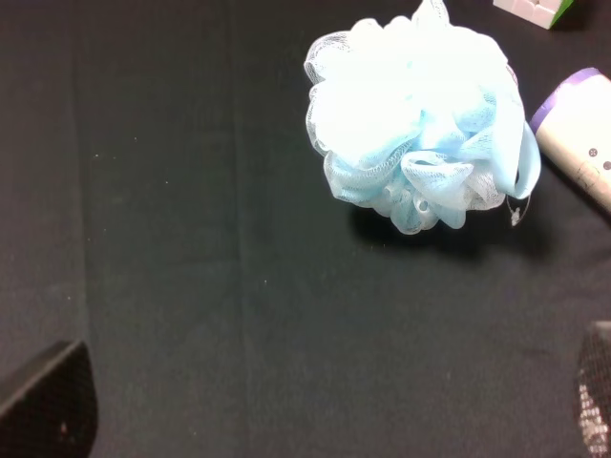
Query: The point at (x=208, y=216) — depth?
Result: 41.6 cm.
Query: The point at (x=203, y=255) — depth?
Result: 40.0 cm.
Query: The point at (x=382, y=319) — depth?
Result: 37.4 cm.
Query: The point at (x=348, y=437) — depth?
Result: 33.7 cm.
Query: The point at (x=191, y=317) — depth?
Result: 37.7 cm.
Query: The point at (x=241, y=417) — depth?
Result: 34.4 cm.
